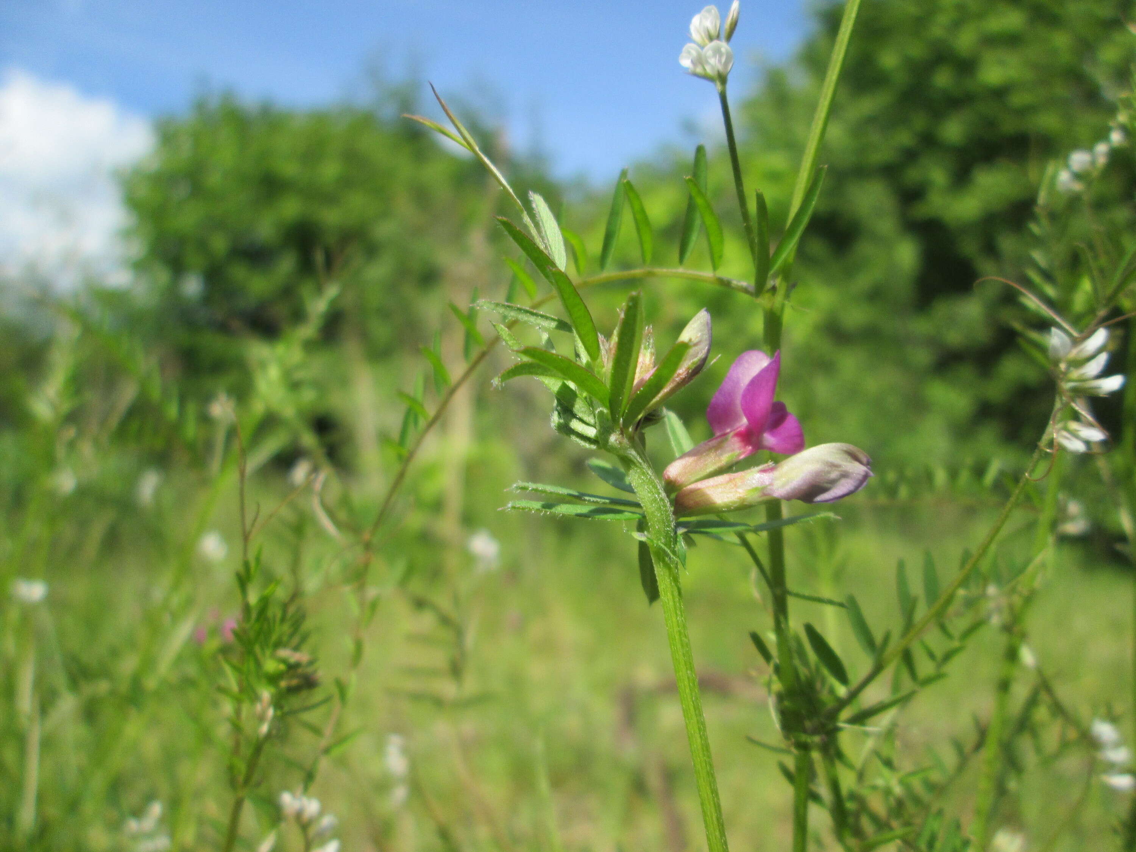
- the white flower cluster at 1082,384 to the flower bud at 820,474 dist (m): 0.028
- true width of the white flower cluster at 1082,384 (m): 0.006
- the white flower cluster at 1082,384 maximum length (m): 0.011
- width of the flower bud at 820,474 (m): 0.006
